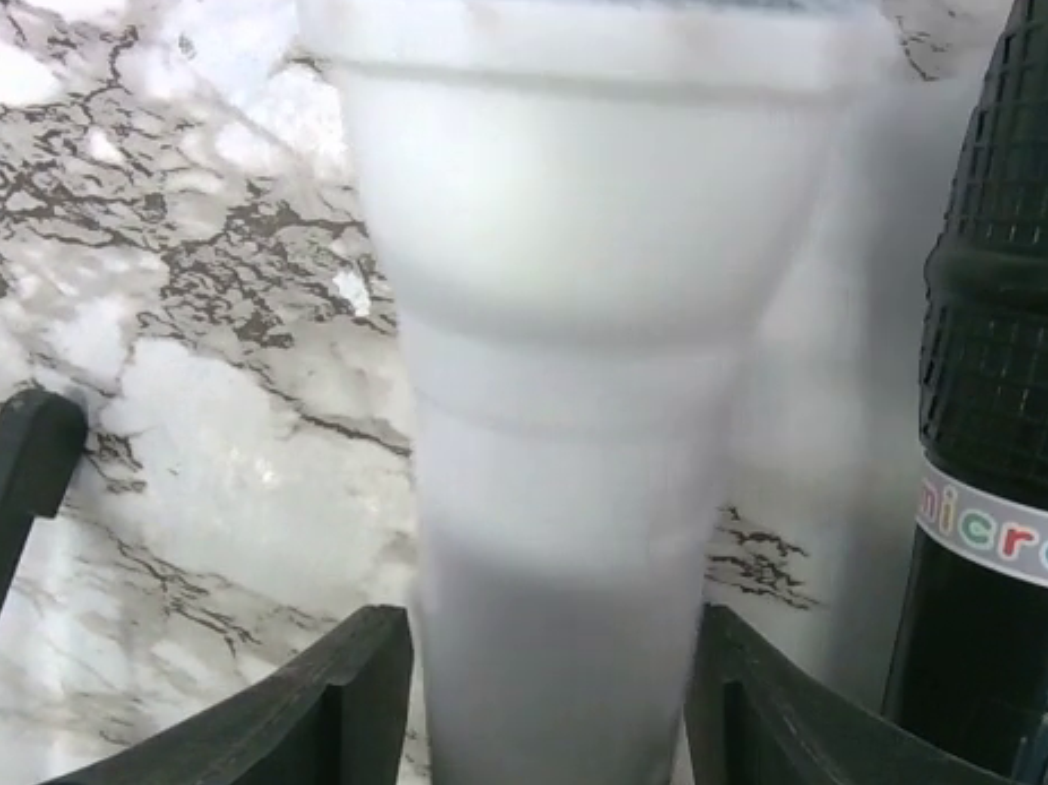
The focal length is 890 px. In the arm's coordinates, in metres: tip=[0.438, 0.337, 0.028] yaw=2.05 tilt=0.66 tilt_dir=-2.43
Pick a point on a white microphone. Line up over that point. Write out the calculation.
White microphone: pixel (555, 415)
Spot straight below the gripper: (546, 626)
Offset right in the image ~ 0.006 m
Offset up in the image ~ 0.037 m
Image right, in the arm's axes = (cos(yaw), sin(yaw)) = (cos(2.05), sin(2.05)) = (-0.461, 0.887)
Image up, in the arm's axes = (-sin(yaw), cos(yaw)) = (-0.887, -0.461)
Move = offset right * image right + offset up * image up = 0.006 * (-0.461, 0.887) + 0.037 * (-0.887, -0.461) = (-0.036, -0.012) m
Target = tip + move = (0.438, 0.337) + (-0.036, -0.012) = (0.402, 0.325) m
Length of the move = sqrt((-0.036)**2 + (-0.012)**2) = 0.038 m
Lined up before moving (within 0.02 m)? 0.038 >= 0.02, so no
